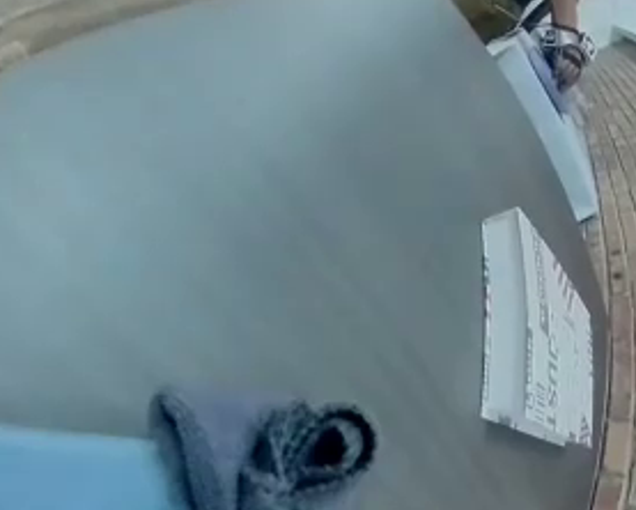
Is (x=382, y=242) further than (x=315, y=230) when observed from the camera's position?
Yes

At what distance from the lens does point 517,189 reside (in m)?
0.429

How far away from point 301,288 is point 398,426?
0.309 ft

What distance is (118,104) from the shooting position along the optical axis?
5.23 inches

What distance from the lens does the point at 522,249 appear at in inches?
10.85

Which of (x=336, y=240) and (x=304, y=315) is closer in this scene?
(x=304, y=315)

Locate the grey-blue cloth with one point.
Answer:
(244, 476)

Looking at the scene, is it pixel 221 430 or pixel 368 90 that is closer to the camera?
pixel 221 430

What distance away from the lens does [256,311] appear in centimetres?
14.1

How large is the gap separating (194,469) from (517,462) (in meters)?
0.311

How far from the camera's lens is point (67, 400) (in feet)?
0.277

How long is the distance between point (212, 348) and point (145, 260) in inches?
1.64

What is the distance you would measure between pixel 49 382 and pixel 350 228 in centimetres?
16.0

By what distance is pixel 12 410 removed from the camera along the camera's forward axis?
0.072 meters

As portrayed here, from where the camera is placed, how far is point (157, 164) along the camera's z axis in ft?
0.442

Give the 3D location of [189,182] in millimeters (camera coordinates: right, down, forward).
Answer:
(-52, -32, 141)

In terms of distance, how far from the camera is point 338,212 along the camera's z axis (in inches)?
7.62

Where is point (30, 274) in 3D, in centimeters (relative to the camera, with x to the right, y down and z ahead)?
(-9.3, 0.2, 9.1)
